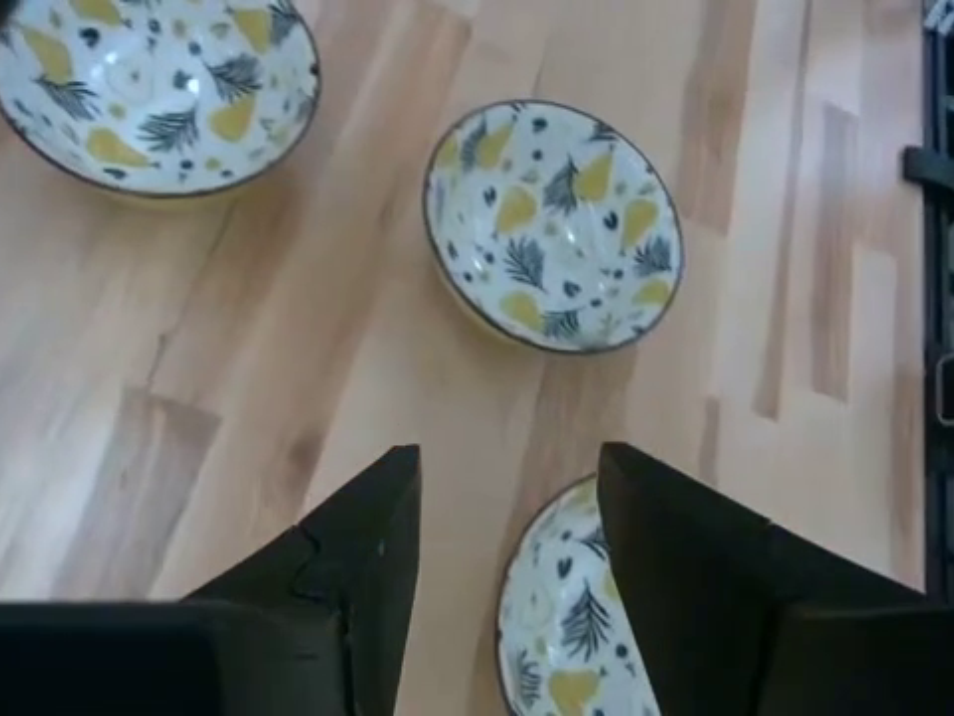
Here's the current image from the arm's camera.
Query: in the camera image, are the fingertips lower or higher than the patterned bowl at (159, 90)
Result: Lower.
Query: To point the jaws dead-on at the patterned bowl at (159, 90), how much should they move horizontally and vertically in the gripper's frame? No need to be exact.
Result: Left: 6 inches and up: 3 inches.
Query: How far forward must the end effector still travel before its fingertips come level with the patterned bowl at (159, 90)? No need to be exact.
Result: 9 inches.
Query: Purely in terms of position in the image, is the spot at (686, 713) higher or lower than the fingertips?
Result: Lower.
